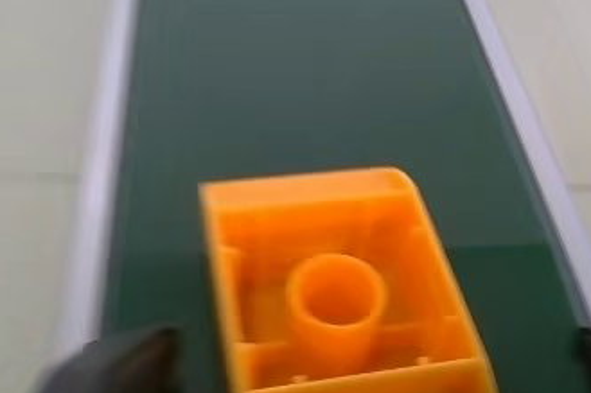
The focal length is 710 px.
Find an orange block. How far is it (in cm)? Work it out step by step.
Position in the image: (361, 386)
Endpoints: (230, 384), (482, 345)
Apparent span = √((482 - 230)² + (384 - 345)²) = 255 px
Actual span ≈ 3.3 cm
Distance = focal length · actual span / apparent span = 710 · 3.3 / 255 = 9.2 cm
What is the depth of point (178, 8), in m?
0.160
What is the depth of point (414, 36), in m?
0.161
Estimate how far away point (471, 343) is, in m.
0.094
